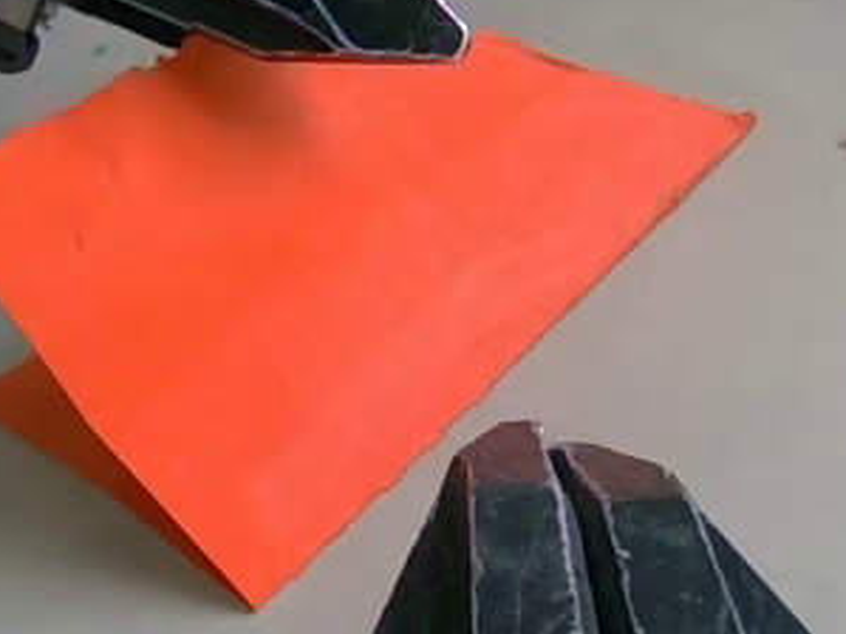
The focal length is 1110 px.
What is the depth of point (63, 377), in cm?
15.8
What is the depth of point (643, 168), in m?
0.214
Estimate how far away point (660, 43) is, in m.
0.255
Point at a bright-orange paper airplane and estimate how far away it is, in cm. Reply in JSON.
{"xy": [270, 270], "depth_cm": 17.8}
